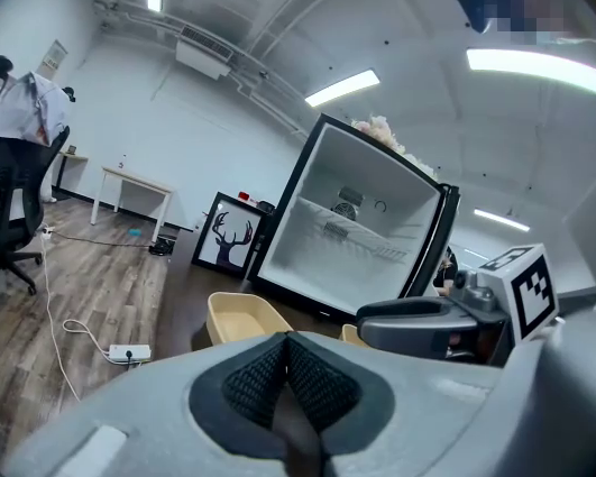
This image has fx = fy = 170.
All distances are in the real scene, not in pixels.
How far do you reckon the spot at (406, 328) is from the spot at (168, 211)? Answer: Approx. 3.60 m.
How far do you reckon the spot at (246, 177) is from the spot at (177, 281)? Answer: Approx. 3.45 m.
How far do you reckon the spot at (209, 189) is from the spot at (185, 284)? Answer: Approx. 3.25 m.
